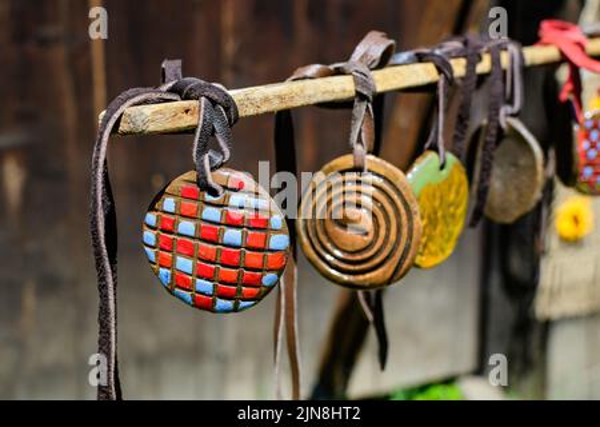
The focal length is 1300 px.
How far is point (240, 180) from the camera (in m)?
0.439
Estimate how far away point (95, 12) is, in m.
0.708
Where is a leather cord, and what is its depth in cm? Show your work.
Location: (358, 143)
Endpoints: (294, 396), (371, 31)
Size in the image = sqrt((371 - 294)**2 + (396 - 31)**2) = 373 px
Actual size ~ 14.7 cm
Distance = focal length * actual size / size in the image = 1300 * 14.7 / 373 = 51.2 cm
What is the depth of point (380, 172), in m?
0.497
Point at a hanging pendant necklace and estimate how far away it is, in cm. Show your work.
Location: (215, 220)
Endpoints: (202, 82), (223, 311)
Size in the image = sqrt((223 - 202)**2 + (311 - 82)**2) = 230 px
Actual size ~ 7.9 cm
Distance = focal length * actual size / size in the image = 1300 * 7.9 / 230 = 44.7 cm
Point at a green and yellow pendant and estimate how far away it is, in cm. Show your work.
Location: (439, 206)
Endpoints: (438, 264), (439, 156)
Size in the image = sqrt((439 - 438)**2 + (264 - 156)**2) = 108 px
Actual size ~ 4.5 cm
Distance = focal length * actual size / size in the image = 1300 * 4.5 / 108 = 54.2 cm
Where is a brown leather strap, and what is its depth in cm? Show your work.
Location: (111, 232)
Endpoints: (100, 398), (122, 94)
Size in the image = sqrt((122 - 100)**2 + (398 - 94)**2) = 305 px
Actual size ~ 10.1 cm
Distance = focal length * actual size / size in the image = 1300 * 10.1 / 305 = 43.0 cm
